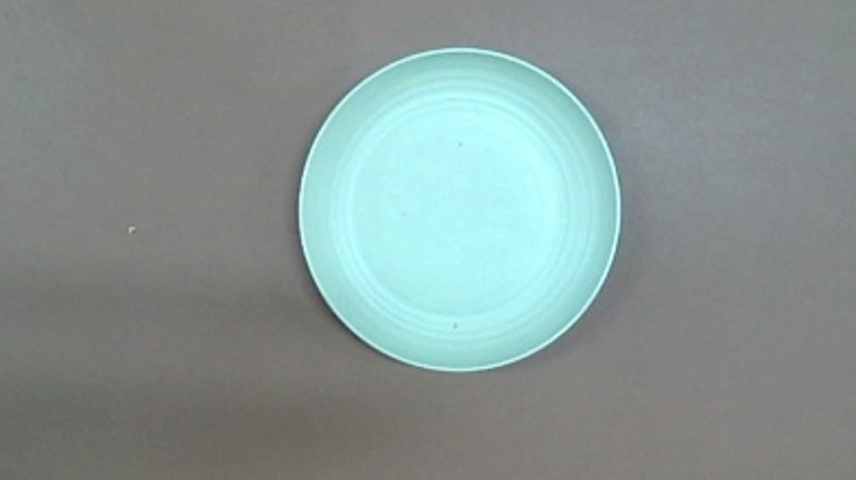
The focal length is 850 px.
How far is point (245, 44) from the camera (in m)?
0.597
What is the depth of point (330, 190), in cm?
60.2
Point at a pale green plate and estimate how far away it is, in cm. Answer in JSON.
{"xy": [457, 186], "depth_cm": 61.0}
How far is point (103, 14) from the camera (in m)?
0.593
